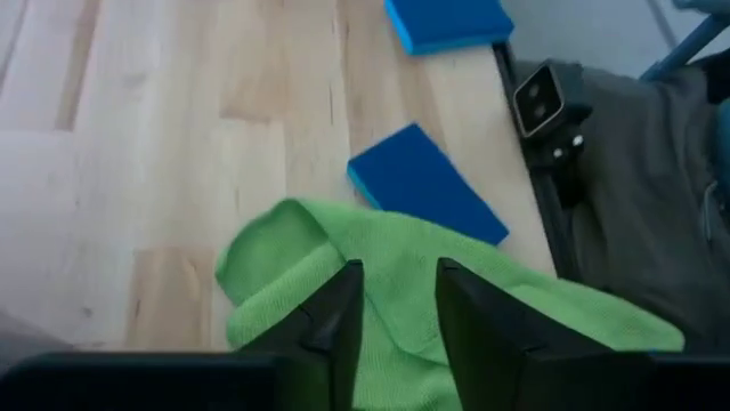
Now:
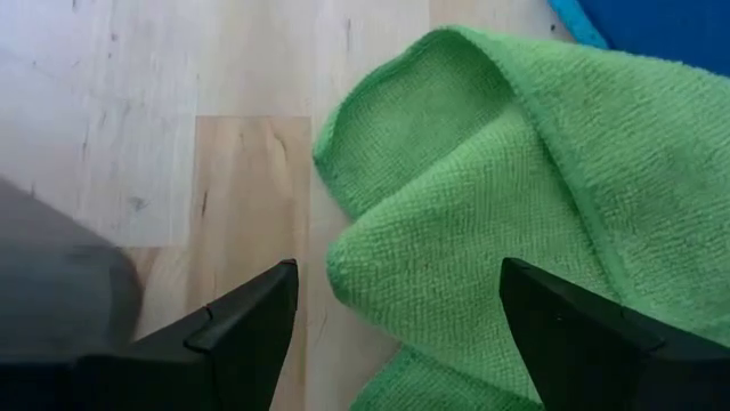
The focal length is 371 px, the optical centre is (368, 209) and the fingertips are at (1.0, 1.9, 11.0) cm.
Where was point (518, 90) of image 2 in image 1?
[328, 231]
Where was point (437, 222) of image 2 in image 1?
[289, 299]
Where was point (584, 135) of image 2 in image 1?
[361, 252]
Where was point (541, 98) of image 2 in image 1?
[339, 235]
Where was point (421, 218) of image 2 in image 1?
[281, 298]
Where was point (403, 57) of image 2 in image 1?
[269, 213]
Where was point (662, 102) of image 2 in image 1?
[397, 234]
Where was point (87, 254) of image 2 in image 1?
[52, 349]
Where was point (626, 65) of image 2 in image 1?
[380, 216]
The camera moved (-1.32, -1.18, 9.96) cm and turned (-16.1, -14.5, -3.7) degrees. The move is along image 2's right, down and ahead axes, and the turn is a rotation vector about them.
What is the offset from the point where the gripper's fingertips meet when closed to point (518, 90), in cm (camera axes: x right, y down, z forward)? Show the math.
In image 1: (328, 231)
Lens distortion: small
With the camera's turn undone = (328, 231) rotated by (16.1, 14.5, 3.7) degrees = (425, 125)
Shift in x = 425 - 518 = -93 px
Pixels from centre = 425 - 368 = 57 px
Depth = (focal length * move right - pixels from centre * move ahead) / shift = (371 * (-1.32) - 57 * 9.96) / (-93) = (-489.72 - 567.72) / (-93) = -1057.44 / (-93) = 11.4 cm
Right of the camera = (x - centre x) * depth / focal length = (518 - 368) * 11.4 / 371 = 4.6 cm
Down from the camera = (y - centre y) * depth / focal length = (90 - 209) * 11.4 / 371 = -3.7 cm
Offset = (right, down, depth) - fingertips = (4.6, -3.7, 11.4) - (1.0, 1.9, 11.0) = (3.6, -5.6, 0.4) cm
Between the fingers? no
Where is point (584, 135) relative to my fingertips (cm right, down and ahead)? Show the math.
In image 1: (361, 252)
Lens distortion: small
With the camera's turn undone = (361, 252) rotated by (16.1, 14.5, 3.7) degrees = (458, 149)
Shift in x = 458 - 584 = -126 px
Pixels from centre = 458 - 368 = 90 px
Depth = (focal length * move right - pixels from centre * move ahead) / shift = (371 * (-1.32) - 90 * 9.96) / (-126) = (-489.72 - 896.4) / (-126) = -1386.12 / (-126) = 11.0 cm
Right of the camera = (x - centre x) * depth / focal length = (584 - 368) * 11.0 / 371 = 6.4 cm
Down from the camera = (y - centre y) * depth / focal length = (135 - 209) * 11.0 / 371 = -2.2 cm
Offset = (right, down, depth) - fingertips = (6.4, -2.2, 11.0) - (1.0, 1.9, 11.0) = (5.4, -4.1, 0.0) cm
Between the fingers? no
